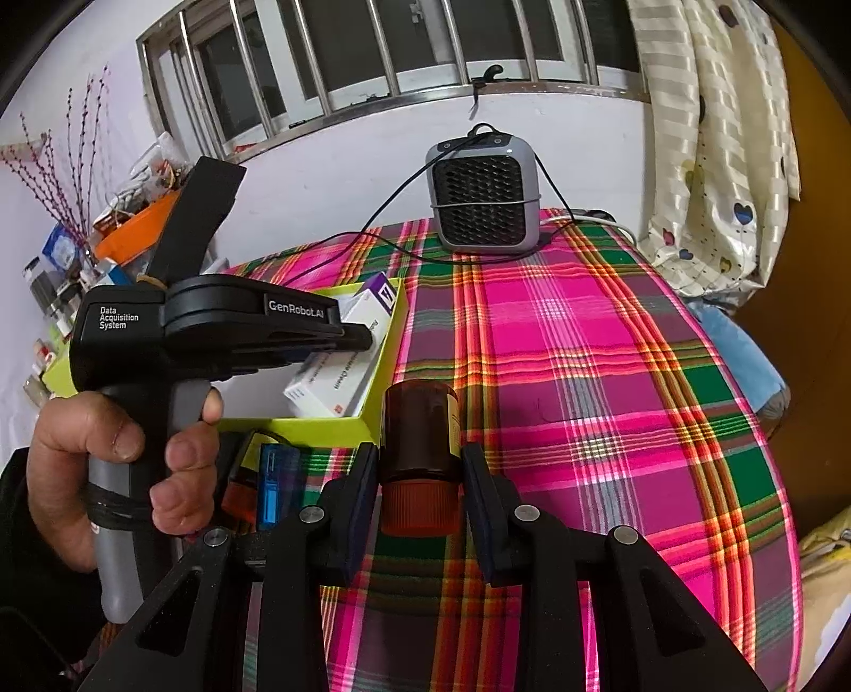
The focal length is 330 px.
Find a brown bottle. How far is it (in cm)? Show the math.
Position in the image: (420, 433)
Endpoints: (380, 458), (459, 458)
Size in pixels = 459 − 380 = 79 px
True size ≈ 2.8 cm
Depth = focal length × true size ÷ size in pixels = 330 × 2.8 ÷ 79 = 11.7 cm
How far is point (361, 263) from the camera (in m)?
0.408
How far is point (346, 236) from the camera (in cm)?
50.4
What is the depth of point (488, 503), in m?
0.084
